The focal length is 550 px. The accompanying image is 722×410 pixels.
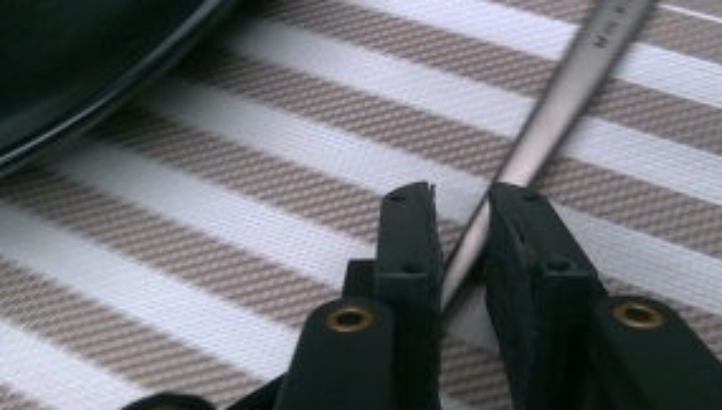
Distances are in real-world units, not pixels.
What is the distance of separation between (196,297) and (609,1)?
118 millimetres

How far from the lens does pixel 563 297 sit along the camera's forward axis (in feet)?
0.22

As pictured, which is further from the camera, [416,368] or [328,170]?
[328,170]

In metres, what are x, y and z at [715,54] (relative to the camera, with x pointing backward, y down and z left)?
(-0.118, -0.035, -0.082)

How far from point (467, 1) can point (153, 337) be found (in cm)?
10.7

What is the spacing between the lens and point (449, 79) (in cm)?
12.9

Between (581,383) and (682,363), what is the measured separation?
0.054 ft

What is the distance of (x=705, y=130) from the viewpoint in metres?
0.11

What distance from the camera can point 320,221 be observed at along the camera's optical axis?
0.406 ft

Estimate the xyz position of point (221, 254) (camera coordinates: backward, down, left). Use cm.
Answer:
(-12.6, 1.1, 3.0)

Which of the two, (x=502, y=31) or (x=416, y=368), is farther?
(x=502, y=31)

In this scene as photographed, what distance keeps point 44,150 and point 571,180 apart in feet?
0.35

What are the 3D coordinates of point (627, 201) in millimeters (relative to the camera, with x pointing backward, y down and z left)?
(-112, -1, -57)

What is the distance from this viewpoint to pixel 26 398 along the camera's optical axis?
0.406ft

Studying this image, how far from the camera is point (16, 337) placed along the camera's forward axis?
5.07 inches

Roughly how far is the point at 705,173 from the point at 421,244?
7.5cm

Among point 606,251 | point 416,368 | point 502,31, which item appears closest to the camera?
point 416,368

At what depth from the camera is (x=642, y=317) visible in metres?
0.07

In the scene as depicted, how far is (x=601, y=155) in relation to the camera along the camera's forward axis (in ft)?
0.38

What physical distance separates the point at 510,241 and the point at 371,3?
0.09 metres

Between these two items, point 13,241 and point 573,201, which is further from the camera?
point 13,241

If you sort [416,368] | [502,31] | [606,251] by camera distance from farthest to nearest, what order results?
[502,31] > [606,251] > [416,368]

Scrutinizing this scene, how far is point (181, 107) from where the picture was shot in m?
0.14
